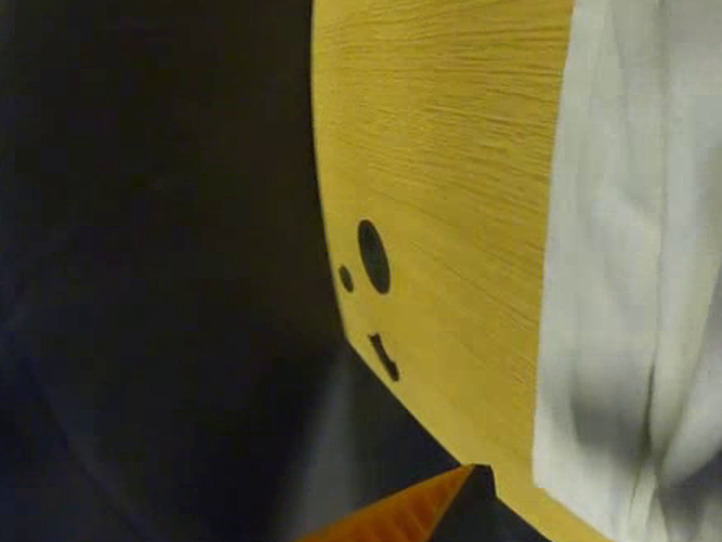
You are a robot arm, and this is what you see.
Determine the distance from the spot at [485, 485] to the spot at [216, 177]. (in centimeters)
Around 36.1 cm.

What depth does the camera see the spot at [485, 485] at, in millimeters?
Around 144 mm.

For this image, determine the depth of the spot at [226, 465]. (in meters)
Around 0.518 m.

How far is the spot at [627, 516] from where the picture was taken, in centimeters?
Around 16.8 cm.

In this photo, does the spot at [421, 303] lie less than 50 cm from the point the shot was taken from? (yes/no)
Yes.

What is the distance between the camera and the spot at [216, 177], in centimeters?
Around 42.9 cm.

